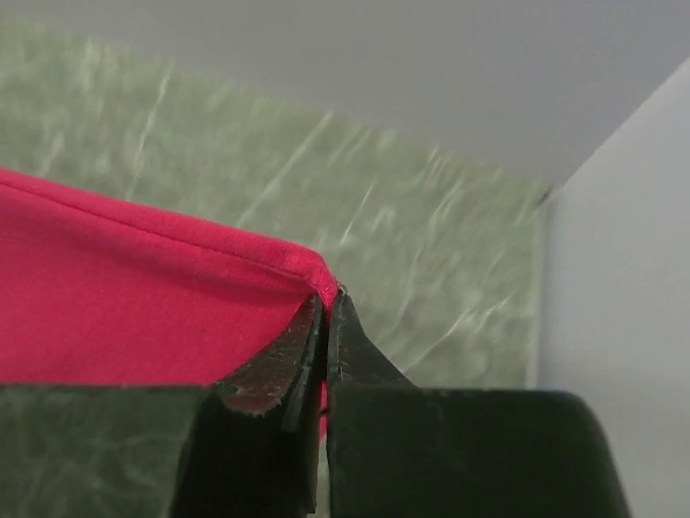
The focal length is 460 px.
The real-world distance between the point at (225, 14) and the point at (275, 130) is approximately 6.2 inches.
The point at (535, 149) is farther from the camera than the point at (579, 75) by 4.4 inches.
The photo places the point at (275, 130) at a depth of 25.2 inches.
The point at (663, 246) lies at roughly 17.0 inches from the camera.
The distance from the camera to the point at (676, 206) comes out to 16.9 inches.
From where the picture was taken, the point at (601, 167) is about 23.1 inches away.
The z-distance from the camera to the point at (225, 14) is 22.7 inches.
